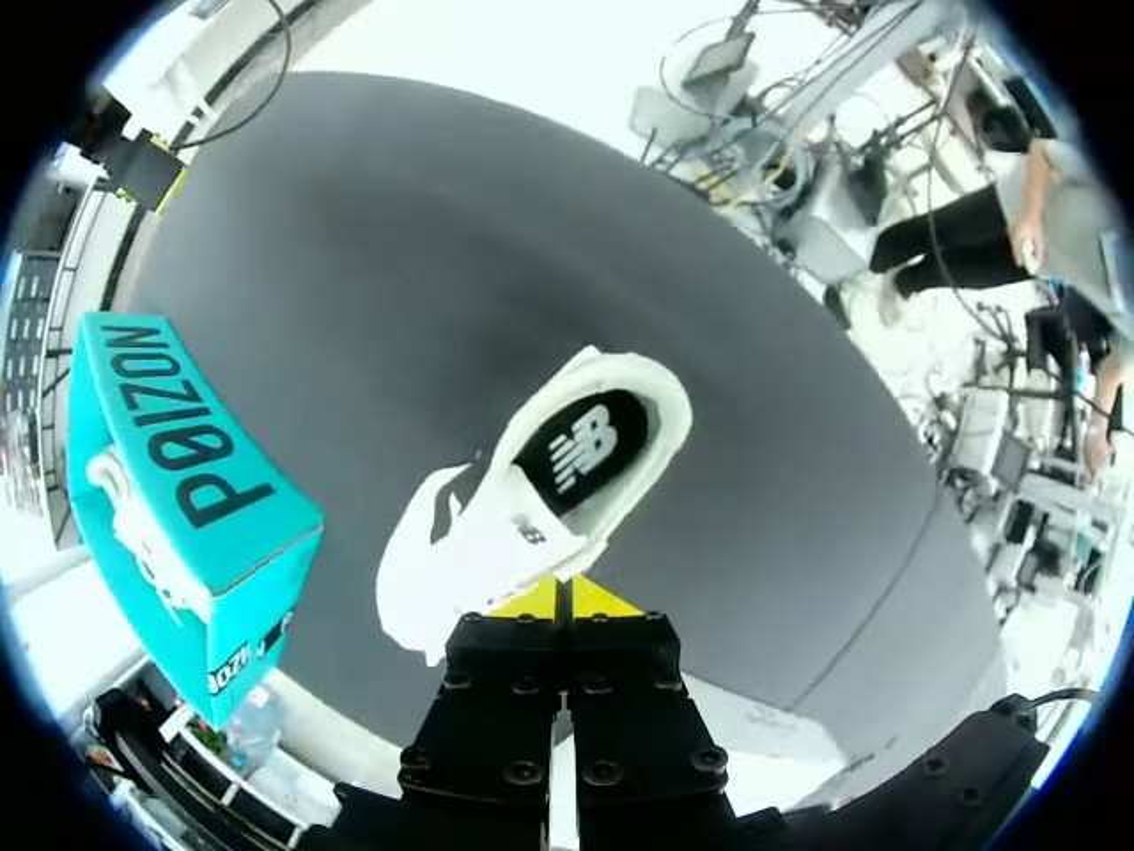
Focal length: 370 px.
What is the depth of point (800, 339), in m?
0.280
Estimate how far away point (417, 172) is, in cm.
25.1
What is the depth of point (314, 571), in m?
0.295
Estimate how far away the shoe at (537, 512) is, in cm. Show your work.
Physical size ≈ 8.5 cm
Edge pixels: (491, 456), (587, 572)
Apparent size = √((587 − 491)² + (572 − 456)²) = 151 px
Distance from the camera = focal length × physical size / apparent size = 370 × 8.5 / 151 = 20.8 cm
